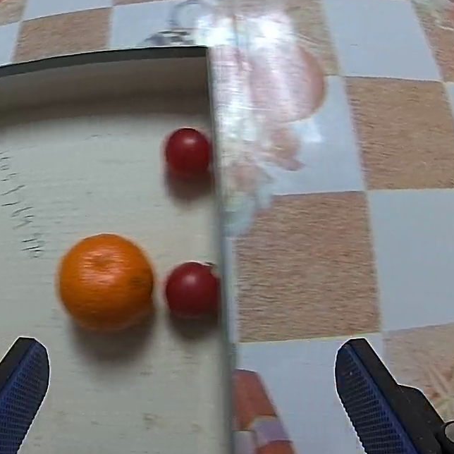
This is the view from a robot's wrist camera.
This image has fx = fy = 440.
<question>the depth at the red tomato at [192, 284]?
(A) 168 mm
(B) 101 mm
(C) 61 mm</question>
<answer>(A) 168 mm</answer>
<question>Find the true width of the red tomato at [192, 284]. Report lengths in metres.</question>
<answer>0.022 m</answer>
